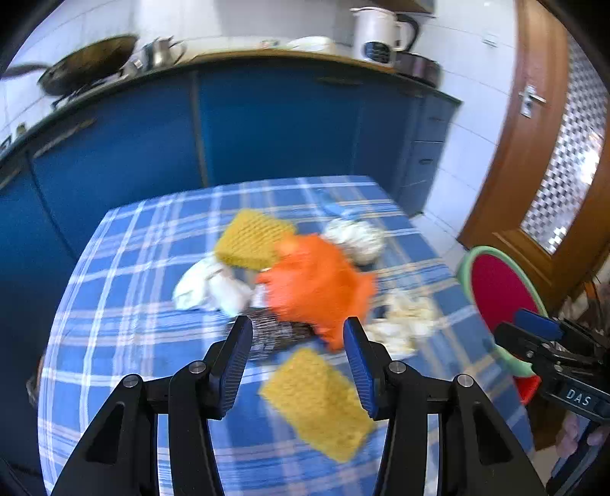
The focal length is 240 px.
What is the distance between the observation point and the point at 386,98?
60.4 centimetres

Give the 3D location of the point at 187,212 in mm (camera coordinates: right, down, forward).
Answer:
(-178, -76, 337)

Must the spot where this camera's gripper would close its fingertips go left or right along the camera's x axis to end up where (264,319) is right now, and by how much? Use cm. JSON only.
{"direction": "left", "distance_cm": 2.7}

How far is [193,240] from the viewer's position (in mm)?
292

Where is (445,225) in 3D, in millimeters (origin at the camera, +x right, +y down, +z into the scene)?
(909, -221, 1255)

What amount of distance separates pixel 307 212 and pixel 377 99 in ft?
1.817

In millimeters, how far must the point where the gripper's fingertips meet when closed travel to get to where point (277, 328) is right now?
54

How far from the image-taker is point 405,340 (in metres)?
0.176

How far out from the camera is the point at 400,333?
0.178 m

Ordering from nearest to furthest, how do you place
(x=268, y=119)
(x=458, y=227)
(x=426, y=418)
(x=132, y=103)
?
(x=426, y=418), (x=132, y=103), (x=268, y=119), (x=458, y=227)

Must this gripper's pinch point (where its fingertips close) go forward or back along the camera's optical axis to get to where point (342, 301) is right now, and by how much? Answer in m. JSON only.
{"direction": "forward", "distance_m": 0.044}

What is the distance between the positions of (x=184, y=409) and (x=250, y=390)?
0.131 meters

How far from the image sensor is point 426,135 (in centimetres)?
86.4

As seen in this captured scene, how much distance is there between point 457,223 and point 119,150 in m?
1.564

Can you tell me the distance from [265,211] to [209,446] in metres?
0.324

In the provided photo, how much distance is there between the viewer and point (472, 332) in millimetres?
209

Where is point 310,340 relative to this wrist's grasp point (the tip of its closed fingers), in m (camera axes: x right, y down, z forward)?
(0.009, 0.037, 0.074)

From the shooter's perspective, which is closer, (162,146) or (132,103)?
(132,103)

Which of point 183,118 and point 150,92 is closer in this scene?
point 150,92

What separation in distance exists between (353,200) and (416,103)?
707 millimetres

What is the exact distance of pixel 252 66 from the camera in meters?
0.360

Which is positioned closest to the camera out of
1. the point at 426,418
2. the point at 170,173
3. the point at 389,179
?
the point at 426,418

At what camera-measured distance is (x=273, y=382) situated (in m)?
0.163

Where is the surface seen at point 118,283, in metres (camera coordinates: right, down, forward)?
(-0.232, 0.029, 0.235)

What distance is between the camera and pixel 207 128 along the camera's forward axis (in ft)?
1.342

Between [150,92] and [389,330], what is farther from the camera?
[150,92]

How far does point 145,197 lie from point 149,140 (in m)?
0.127
